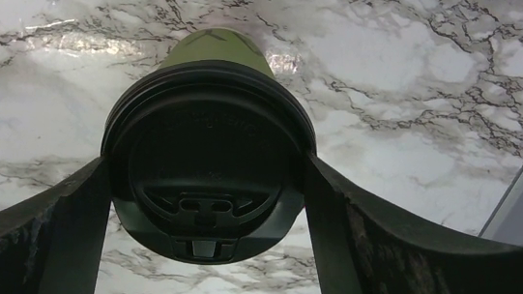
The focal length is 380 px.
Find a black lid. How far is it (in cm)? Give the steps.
Location: (207, 138)
Edge pixels: (104, 139), (299, 181)
Span in pixels = sqrt((299 - 104)**2 + (181 - 139)**2) = 199 px
Real span ~ 7.6 cm
Depth = focal length * real span / span in pixels = 380 * 7.6 / 199 = 14.5 cm
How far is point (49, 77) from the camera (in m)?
0.26
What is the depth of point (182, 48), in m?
0.20
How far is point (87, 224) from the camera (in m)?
0.12
